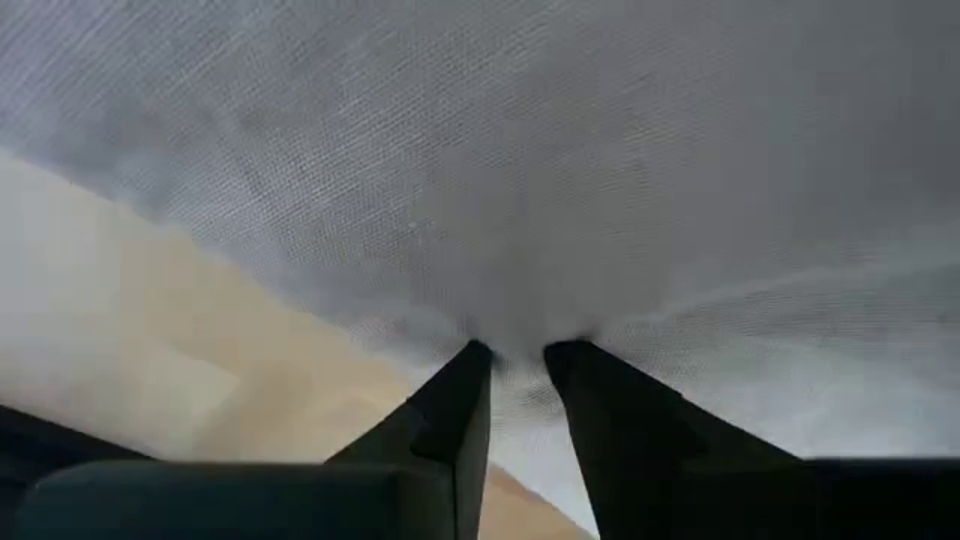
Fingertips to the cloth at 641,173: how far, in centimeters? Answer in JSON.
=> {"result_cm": 4.9}
